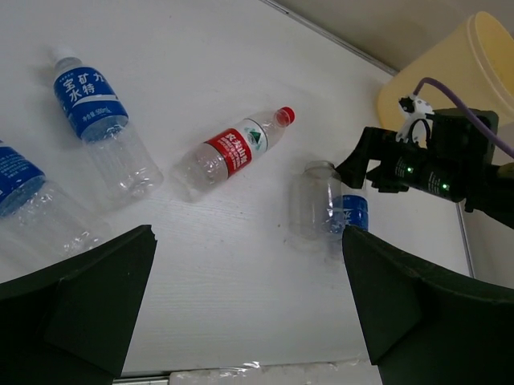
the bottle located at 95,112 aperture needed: 6 cm.
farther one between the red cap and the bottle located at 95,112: The red cap.
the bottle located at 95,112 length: 21 cm.
